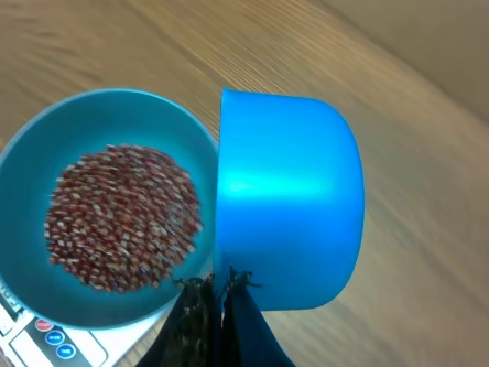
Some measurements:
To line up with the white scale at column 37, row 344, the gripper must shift left.
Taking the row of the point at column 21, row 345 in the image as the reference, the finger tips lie above it.
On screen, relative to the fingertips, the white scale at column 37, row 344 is lower.
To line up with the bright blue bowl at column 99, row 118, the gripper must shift left.
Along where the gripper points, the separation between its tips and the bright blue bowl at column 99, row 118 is 20.5 cm.
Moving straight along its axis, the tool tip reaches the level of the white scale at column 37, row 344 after 13.0 cm.
